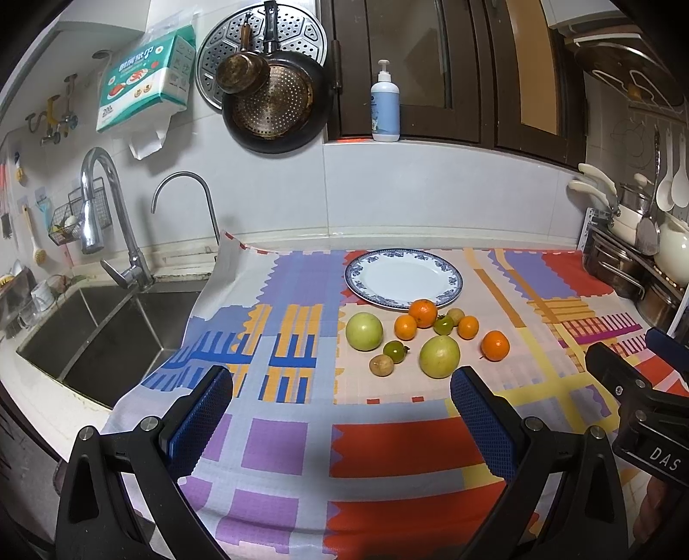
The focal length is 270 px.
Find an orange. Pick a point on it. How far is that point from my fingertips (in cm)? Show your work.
Where the fingertips would meet: at (340, 361), depth ≈ 13.1 cm
Orange: at (422, 309), depth ≈ 35.7 cm
Ahead = object depth - fingertip depth = 35.7 - 13.1 = 22.6 cm
Right of the fingertips ≈ 11.3 cm
Down from the fingertips ≈ -1.1 cm
Straight-line distance = √(ahead² + right² + down²) = √(22.6² + 11.3² + (-1.1)²) = 25.3 cm
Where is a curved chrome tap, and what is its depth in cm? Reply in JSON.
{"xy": [137, 273], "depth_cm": 52.3}
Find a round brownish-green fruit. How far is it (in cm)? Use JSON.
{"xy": [439, 356], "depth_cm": 27.8}
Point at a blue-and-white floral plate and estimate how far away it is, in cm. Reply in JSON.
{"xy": [391, 278], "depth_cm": 49.2}
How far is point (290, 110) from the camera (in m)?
0.402
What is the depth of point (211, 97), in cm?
40.4
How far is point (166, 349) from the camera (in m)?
0.624
